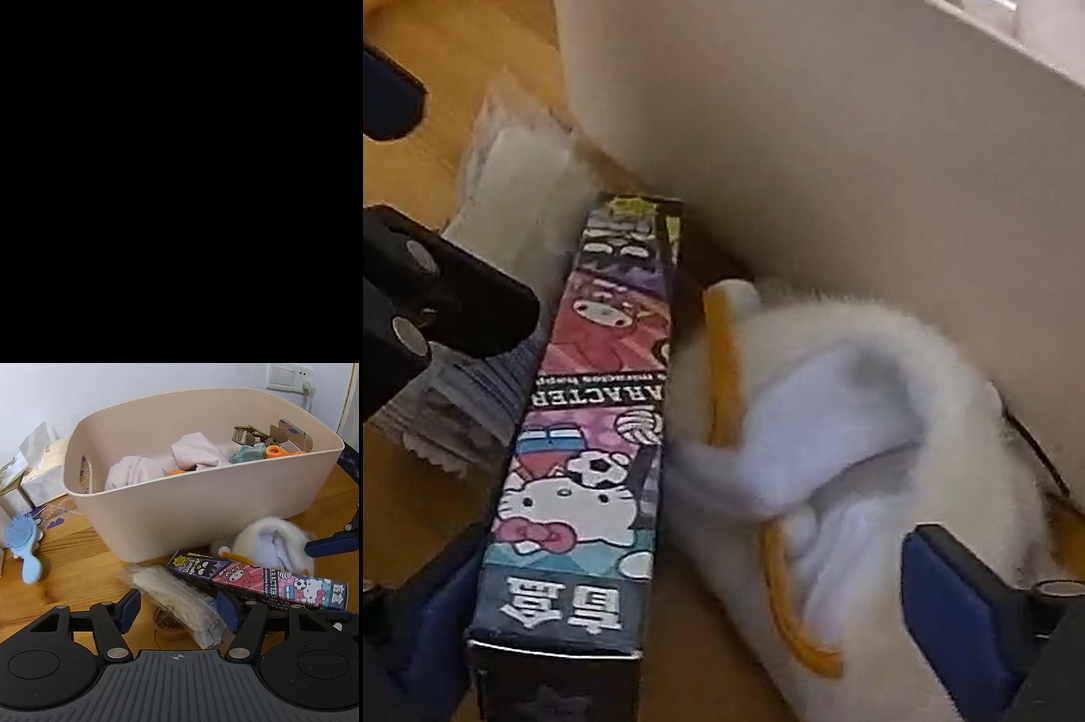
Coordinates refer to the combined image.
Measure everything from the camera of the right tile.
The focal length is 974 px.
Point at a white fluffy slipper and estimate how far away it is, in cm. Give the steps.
Position in the image: (856, 471)
Endpoints: (716, 598), (1003, 406)
Size in pixels = √((1003 − 716)² + (598 − 406)²) = 345 px
Actual size ≈ 7.0 cm
Distance = focal length × actual size ÷ size in pixels = 974 × 7.0 ÷ 345 = 19.8 cm
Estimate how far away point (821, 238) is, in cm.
22.1
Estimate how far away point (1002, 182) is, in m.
0.169
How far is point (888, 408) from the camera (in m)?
0.194
